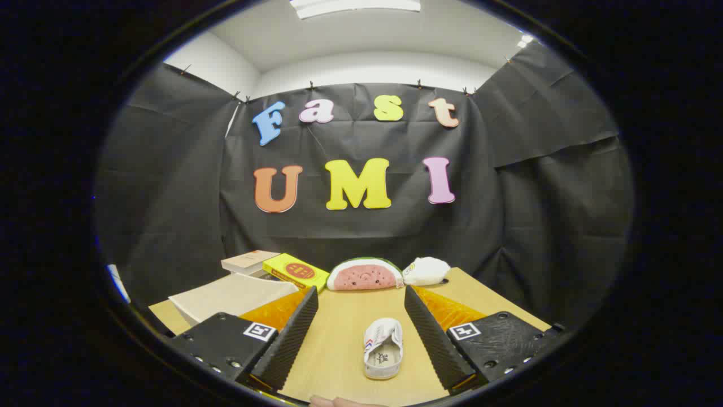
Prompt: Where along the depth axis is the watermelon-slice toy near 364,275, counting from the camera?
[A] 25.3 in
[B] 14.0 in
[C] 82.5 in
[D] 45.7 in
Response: [A] 25.3 in

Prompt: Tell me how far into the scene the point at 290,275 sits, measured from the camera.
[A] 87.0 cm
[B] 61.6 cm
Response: [B] 61.6 cm

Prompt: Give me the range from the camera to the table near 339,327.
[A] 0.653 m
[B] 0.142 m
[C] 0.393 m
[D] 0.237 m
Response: [C] 0.393 m

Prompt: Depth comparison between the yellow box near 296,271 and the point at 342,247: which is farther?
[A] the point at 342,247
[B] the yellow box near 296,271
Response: [A] the point at 342,247

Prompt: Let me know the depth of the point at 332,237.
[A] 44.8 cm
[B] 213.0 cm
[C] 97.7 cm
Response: [C] 97.7 cm

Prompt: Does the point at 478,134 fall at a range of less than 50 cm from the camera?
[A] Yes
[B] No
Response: [B] No

